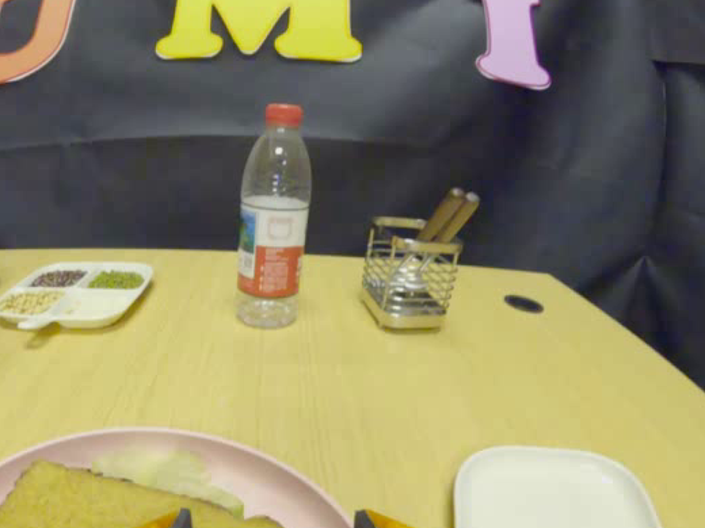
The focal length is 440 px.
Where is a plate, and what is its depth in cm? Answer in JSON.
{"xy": [556, 515], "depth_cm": 21.3}
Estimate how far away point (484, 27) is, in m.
0.553
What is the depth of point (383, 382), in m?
0.357
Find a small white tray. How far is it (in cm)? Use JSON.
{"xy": [92, 305], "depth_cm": 41.1}
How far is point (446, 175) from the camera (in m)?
0.711
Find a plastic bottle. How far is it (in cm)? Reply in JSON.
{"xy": [279, 167], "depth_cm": 35.0}
